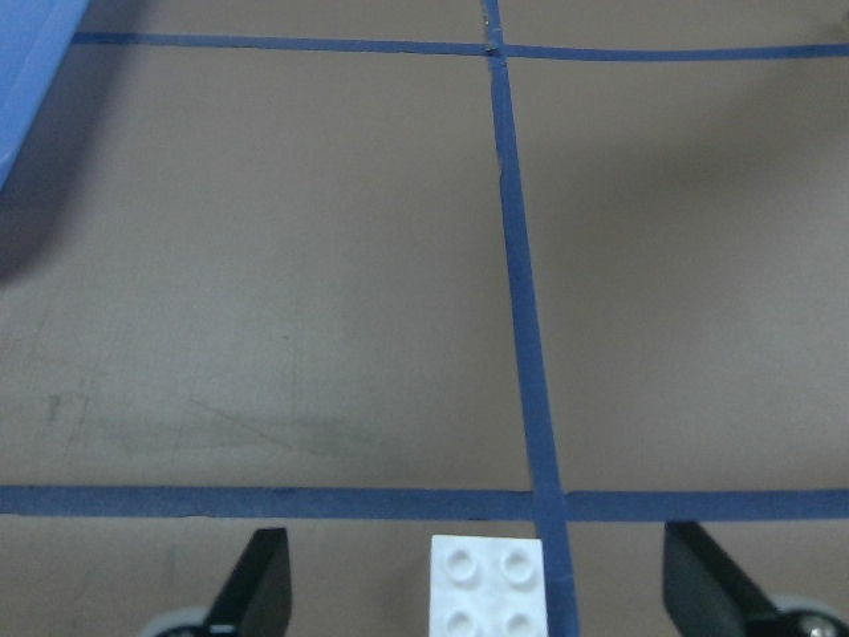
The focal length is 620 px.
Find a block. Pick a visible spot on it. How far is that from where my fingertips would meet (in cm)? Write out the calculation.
Where the fingertips would meet: pixel (472, 540), depth ≈ 16.0 cm
Block: pixel (487, 583), depth ≈ 17.3 cm
Ahead = object depth - fingertip depth = 17.3 - 16.0 = 1.3 cm
Right of the fingertips ≈ 0.5 cm
Down from the fingertips ≈ 1.6 cm
Total distance = √(ahead² + right² + down²) = √(1.3² + 0.5² + 1.6²) = 2.1 cm
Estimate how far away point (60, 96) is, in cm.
30.3
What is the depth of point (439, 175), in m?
0.28
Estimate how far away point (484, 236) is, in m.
0.27
